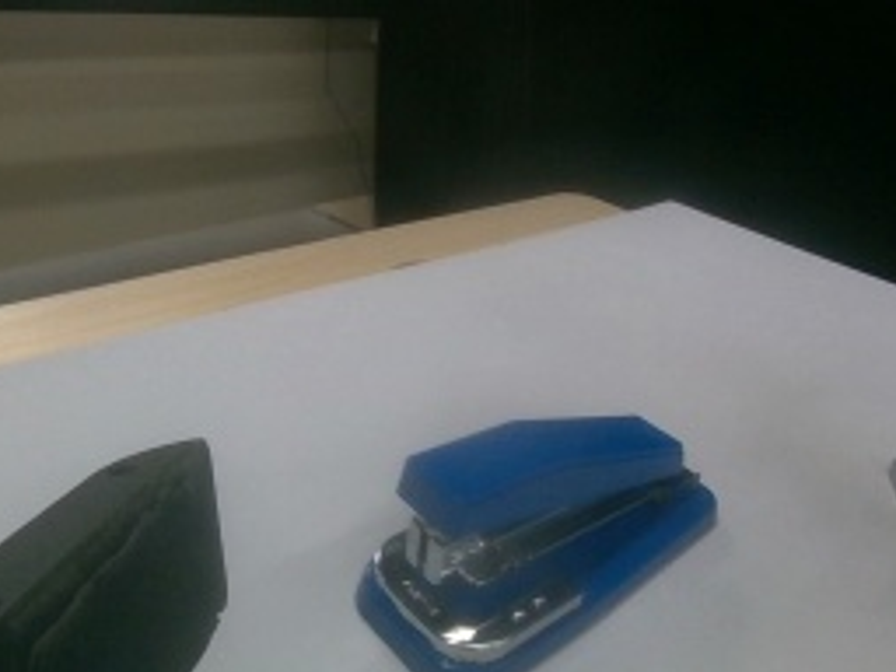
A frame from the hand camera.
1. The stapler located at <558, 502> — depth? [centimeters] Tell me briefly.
The stapler located at <558, 502> lies at roughly 22.3 centimeters from the camera.
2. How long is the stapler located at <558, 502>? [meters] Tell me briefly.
The actual length of the stapler located at <558, 502> is close to 0.114 meters.
